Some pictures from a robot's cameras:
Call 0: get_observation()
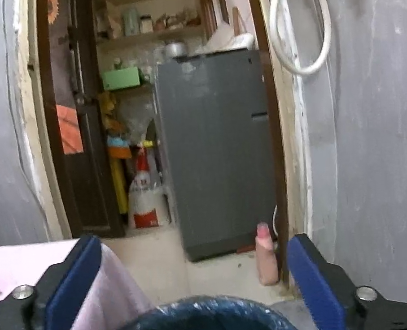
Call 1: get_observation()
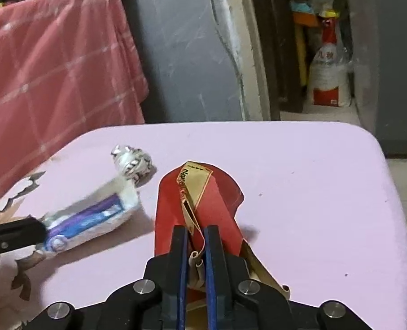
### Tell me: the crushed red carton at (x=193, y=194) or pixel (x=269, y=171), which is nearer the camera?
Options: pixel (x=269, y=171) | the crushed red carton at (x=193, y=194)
the crushed red carton at (x=193, y=194)

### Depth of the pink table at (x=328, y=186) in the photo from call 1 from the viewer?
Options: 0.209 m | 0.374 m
0.209 m

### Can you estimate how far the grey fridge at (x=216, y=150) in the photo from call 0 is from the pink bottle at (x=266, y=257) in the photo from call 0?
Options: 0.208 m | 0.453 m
0.453 m

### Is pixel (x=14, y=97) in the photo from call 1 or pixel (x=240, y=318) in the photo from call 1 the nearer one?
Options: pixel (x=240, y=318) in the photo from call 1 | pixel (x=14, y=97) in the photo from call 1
pixel (x=240, y=318) in the photo from call 1

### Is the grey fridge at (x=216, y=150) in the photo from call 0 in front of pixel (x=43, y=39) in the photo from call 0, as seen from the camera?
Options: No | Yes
No

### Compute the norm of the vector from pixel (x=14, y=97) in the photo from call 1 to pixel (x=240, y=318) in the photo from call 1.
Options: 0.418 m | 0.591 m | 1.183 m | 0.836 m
0.418 m

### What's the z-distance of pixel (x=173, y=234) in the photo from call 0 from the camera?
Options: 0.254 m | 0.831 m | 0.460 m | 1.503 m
1.503 m

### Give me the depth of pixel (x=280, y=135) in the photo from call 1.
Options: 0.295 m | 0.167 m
0.295 m

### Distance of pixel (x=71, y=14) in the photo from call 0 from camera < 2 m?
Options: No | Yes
Yes

